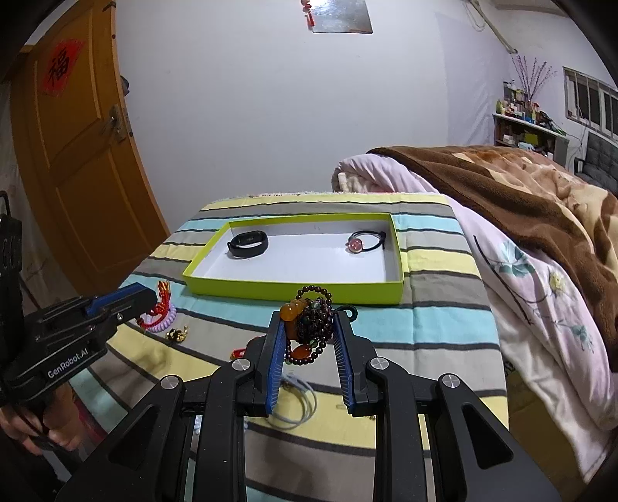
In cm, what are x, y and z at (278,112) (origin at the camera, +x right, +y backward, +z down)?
(-16.2, -114.7, -82.1)

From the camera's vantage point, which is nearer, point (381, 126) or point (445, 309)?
point (445, 309)

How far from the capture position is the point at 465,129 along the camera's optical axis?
4.636ft

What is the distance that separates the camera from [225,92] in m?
1.011

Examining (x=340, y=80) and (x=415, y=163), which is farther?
(x=340, y=80)

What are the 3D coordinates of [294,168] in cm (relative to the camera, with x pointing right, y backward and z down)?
(-7.9, -136.0, -54.6)

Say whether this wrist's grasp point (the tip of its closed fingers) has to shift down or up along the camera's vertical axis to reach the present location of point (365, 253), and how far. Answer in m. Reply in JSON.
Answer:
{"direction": "up", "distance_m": 0.045}

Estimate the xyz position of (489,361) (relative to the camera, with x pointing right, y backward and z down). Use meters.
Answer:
(0.173, -0.161, 0.097)

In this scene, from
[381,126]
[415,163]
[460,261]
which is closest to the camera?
[460,261]

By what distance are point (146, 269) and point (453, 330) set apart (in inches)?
19.38

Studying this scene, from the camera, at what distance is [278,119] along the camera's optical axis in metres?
1.171

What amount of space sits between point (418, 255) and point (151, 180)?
1.494 m

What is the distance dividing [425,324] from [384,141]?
148.2cm

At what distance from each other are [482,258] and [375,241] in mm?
226

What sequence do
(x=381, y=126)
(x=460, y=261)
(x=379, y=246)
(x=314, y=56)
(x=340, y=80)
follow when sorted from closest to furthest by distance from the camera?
(x=460, y=261)
(x=379, y=246)
(x=314, y=56)
(x=340, y=80)
(x=381, y=126)

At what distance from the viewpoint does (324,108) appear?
1184 mm

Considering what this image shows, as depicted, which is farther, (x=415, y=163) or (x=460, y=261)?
(x=415, y=163)

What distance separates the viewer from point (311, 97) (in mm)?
1129

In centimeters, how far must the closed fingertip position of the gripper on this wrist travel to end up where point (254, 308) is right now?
16.0

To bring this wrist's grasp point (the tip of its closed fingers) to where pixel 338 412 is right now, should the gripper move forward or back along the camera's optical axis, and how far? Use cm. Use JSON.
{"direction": "forward", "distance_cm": 3.5}

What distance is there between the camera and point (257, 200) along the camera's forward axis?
0.540m

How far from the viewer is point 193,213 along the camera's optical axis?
4.480 feet

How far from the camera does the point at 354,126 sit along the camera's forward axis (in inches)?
50.37

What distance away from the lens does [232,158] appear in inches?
48.86

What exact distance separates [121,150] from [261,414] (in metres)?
1.187

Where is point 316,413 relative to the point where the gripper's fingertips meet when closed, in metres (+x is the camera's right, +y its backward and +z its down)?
(0.007, -0.038, 0.091)

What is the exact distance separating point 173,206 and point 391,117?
1514 millimetres
